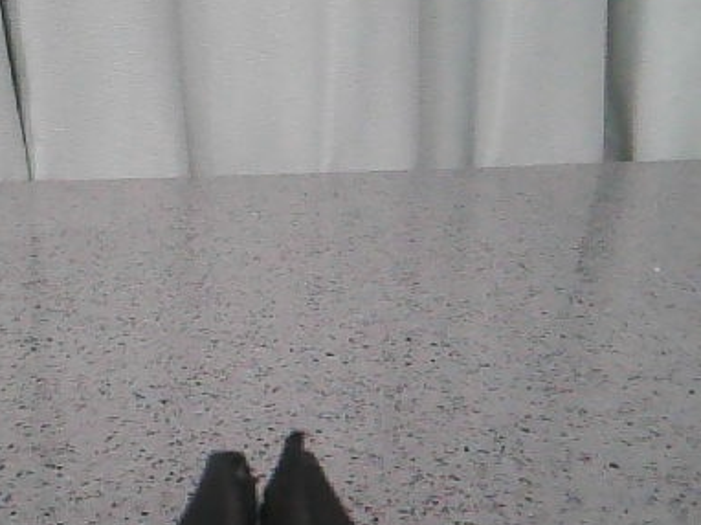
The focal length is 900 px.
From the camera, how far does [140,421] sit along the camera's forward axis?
1.029ft

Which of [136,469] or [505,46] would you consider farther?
[505,46]

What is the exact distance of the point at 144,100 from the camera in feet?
1.910

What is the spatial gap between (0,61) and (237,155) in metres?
0.169

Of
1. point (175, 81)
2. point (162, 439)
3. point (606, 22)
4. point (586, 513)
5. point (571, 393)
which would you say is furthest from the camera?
point (606, 22)

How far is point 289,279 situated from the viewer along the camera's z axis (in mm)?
442

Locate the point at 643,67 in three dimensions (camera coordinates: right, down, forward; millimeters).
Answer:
(202, -136, 657)

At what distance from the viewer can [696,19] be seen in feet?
2.100

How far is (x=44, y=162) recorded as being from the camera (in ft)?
1.916

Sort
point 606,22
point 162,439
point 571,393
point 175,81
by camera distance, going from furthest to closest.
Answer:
point 606,22 → point 175,81 → point 571,393 → point 162,439

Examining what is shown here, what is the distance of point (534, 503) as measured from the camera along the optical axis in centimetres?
28.1

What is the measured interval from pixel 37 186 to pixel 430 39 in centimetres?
28.2

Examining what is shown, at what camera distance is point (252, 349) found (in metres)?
0.369

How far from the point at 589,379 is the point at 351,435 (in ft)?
0.337

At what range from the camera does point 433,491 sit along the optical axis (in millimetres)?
284

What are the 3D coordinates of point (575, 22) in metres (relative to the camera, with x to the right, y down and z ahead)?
(0.149, -0.160, 0.626)

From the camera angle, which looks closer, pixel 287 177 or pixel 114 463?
pixel 114 463

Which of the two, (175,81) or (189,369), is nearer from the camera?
(189,369)

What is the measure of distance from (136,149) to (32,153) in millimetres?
69

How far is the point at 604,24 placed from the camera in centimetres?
63.9

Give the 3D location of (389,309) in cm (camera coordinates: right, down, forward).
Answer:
(1.8, 2.1, 41.1)

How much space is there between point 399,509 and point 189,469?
0.223ft

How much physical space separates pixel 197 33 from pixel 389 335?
31.3 cm
